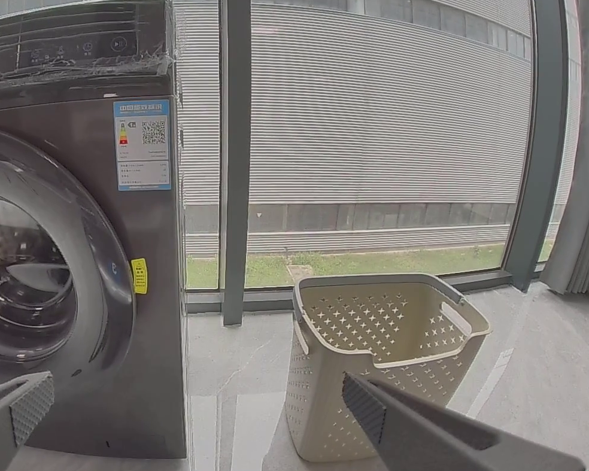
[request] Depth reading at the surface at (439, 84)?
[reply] 110.3 cm.
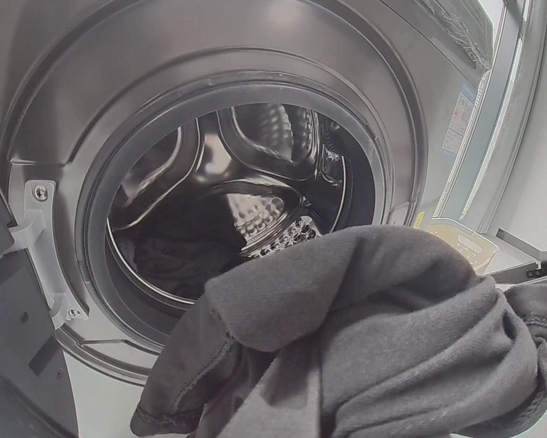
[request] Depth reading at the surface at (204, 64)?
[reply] 13.7 cm.
